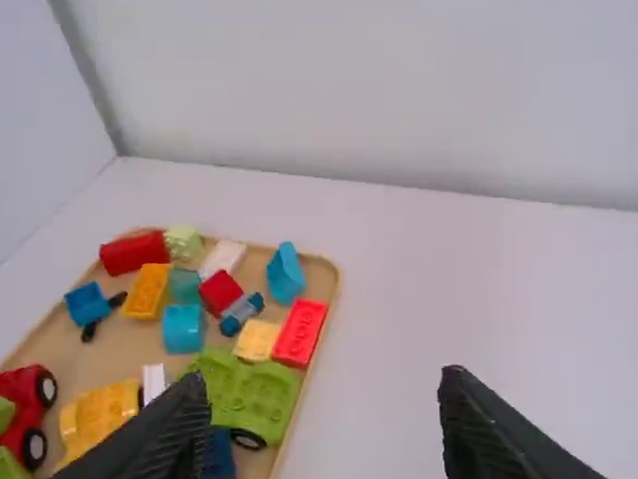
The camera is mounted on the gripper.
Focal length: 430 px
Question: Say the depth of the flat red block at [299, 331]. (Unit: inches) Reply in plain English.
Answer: The flat red block at [299, 331] sits 15.0 inches from the camera.

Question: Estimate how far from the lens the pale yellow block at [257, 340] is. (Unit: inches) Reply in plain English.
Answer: The pale yellow block at [257, 340] lies at roughly 14.4 inches from the camera.

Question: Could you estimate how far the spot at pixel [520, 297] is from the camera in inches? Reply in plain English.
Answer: The distance from the camera to the spot at pixel [520, 297] is 16.1 inches.

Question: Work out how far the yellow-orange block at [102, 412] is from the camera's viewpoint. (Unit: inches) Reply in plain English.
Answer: The camera is separated from the yellow-orange block at [102, 412] by 12.6 inches.

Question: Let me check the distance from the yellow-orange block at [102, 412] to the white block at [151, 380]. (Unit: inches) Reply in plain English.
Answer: The yellow-orange block at [102, 412] and the white block at [151, 380] sit about 1.7 inches from each other.

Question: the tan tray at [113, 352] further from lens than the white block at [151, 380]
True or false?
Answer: True

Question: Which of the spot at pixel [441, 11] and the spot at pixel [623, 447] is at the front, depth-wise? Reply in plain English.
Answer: Comparing the spot at pixel [441, 11] and the spot at pixel [623, 447], the smaller distance from the camera belongs to the spot at pixel [623, 447].

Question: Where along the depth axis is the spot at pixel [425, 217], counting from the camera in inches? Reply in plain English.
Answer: From where the picture was taken, the spot at pixel [425, 217] is about 19.9 inches away.

